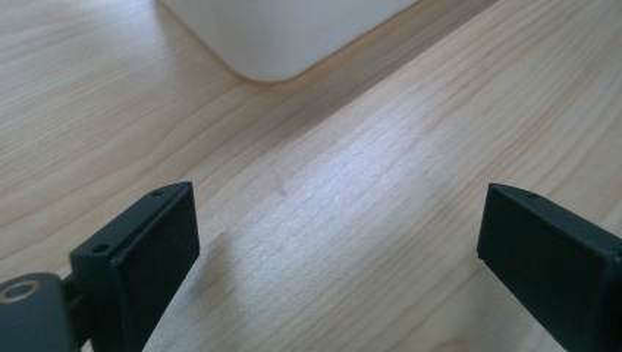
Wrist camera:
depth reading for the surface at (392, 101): 14.3 cm
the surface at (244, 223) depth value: 11.7 cm
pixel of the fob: No fob in this image
